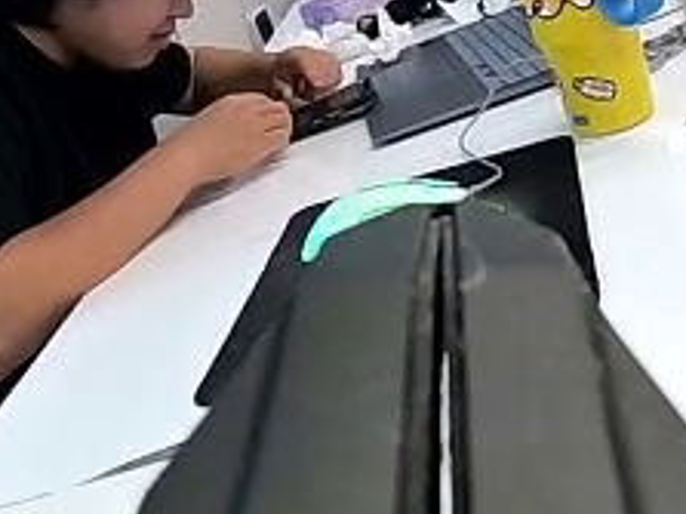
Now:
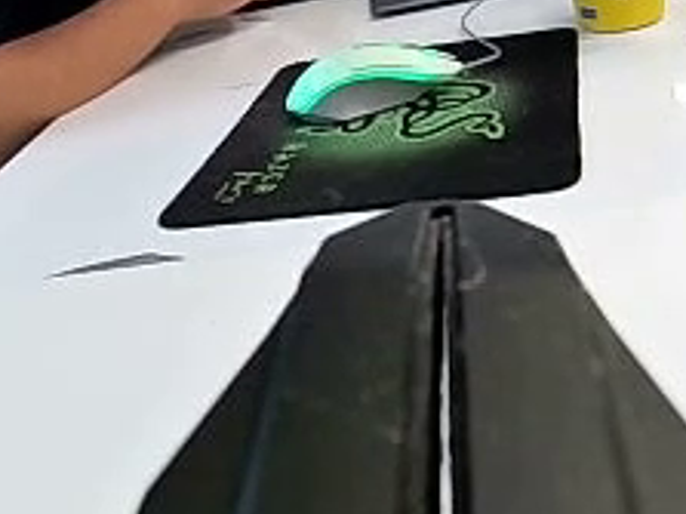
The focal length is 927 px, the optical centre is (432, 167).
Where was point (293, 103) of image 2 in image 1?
[309, 252]
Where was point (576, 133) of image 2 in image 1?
[588, 250]
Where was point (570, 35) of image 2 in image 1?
[567, 143]
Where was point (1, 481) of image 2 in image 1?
out of view
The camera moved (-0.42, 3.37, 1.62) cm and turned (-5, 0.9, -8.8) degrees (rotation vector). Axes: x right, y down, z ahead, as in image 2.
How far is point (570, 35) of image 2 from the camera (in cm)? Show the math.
In image 1: (567, 143)
Lens distortion: small
Without the rotation = (567, 143) rotated by (5, -0.9, 8.8) degrees = (561, 82)
Shift in y = 82 - 35 = 47 px
Pixels from centre = 82 - 167 = -85 px
Depth = (focal length × move down - pixels from centre × move ahead) / shift = (927 × 3.37 - (-85) × 1.62) / 47 = (3123.99 - (-137.7)) / 47 = 3261.69 / 47 = 69.4 cm
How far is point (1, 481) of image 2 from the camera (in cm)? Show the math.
In image 1: out of view, so can't triangulate
Depth ≈ 34.3 cm
